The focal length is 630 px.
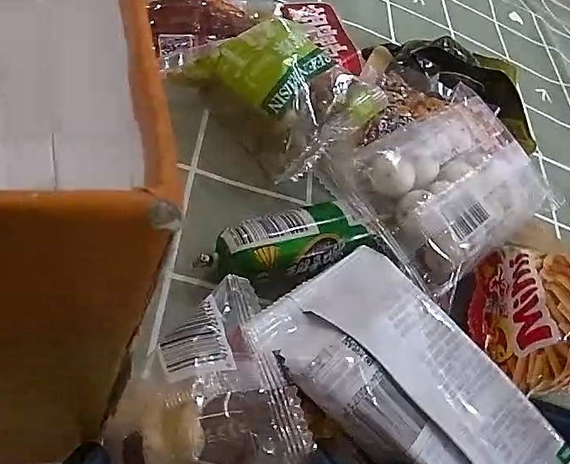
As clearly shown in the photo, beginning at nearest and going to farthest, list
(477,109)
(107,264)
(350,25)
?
(107,264), (477,109), (350,25)

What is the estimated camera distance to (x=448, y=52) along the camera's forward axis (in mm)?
304

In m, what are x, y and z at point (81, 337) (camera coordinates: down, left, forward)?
(0.017, 0.034, 0.099)

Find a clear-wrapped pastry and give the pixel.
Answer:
(203,417)

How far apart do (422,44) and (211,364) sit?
22.8 cm

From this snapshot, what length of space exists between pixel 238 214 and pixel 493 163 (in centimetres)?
10.9

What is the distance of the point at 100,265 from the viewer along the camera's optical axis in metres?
0.084

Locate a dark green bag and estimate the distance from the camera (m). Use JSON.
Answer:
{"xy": [464, 72], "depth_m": 0.308}

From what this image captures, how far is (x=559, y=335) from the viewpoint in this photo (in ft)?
0.684

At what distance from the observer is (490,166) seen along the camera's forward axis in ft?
0.827

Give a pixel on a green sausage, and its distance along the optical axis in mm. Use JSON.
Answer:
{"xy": [287, 244], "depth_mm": 209}

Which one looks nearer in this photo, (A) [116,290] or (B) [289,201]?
(A) [116,290]

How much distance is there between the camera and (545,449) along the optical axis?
0.182 meters

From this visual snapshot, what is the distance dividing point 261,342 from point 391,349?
0.134ft

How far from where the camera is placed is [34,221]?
7.3 cm

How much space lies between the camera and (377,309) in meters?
0.188

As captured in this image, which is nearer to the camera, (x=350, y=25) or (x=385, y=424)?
(x=385, y=424)

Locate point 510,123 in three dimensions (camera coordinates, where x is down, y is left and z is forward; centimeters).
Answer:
(-5.9, -12.0, 31.5)

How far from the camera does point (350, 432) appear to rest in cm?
16.6

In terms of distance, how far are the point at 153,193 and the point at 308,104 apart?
16.6cm

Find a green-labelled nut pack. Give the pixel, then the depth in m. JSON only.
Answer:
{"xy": [271, 76], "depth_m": 0.231}
